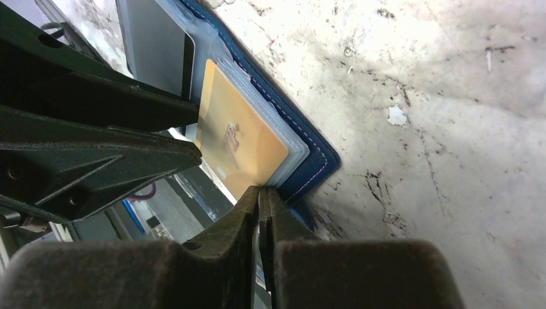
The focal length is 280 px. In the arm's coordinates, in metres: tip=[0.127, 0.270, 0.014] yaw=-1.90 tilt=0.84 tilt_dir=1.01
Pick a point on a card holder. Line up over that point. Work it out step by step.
Card holder: pixel (319, 165)
Going straight down, the gripper lands at: (273, 183)
Gap right in the picture ≈ 0.032 m
Gap up in the picture ≈ 0.037 m
Picture right, in the arm's axes = (cos(yaw), sin(yaw)) = (cos(-1.90), sin(-1.90)) = (-0.323, -0.946)
Picture up, in the arm's axes = (-sin(yaw), cos(yaw)) = (0.946, -0.323)
Move = gap right × picture right + gap up × picture up = 0.032 × (-0.323, -0.946) + 0.037 × (0.946, -0.323) = (0.025, -0.042) m
Goal = tip + move = (0.127, 0.270) + (0.025, -0.042) = (0.152, 0.228) m
Distance to move = √(0.025² + (-0.042)²) = 0.049 m
Lined up to begin with (within 0.02 m)? 0.049 ≥ 0.02, so no
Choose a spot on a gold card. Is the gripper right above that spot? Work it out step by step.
Gold card: pixel (243, 149)
Going straight down, the gripper lands at: (273, 183)
Gap right in the picture ≈ -0.009 m
Gap up in the picture ≈ 0.024 m
Picture right, in the arm's axes = (cos(yaw), sin(yaw)) = (cos(-1.90), sin(-1.90)) = (-0.323, -0.946)
Picture up, in the arm's axes = (-sin(yaw), cos(yaw)) = (0.946, -0.323)
Move = gap right × picture right + gap up × picture up = -0.009 × (-0.323, -0.946) + 0.024 × (0.946, -0.323) = (0.026, 0.001) m
Goal = tip + move = (0.127, 0.270) + (0.026, 0.001) = (0.153, 0.271) m
Distance to move = √(0.026² + 0.001²) = 0.026 m
Lined up (within 0.02 m)? 0.026 ≥ 0.02, so no
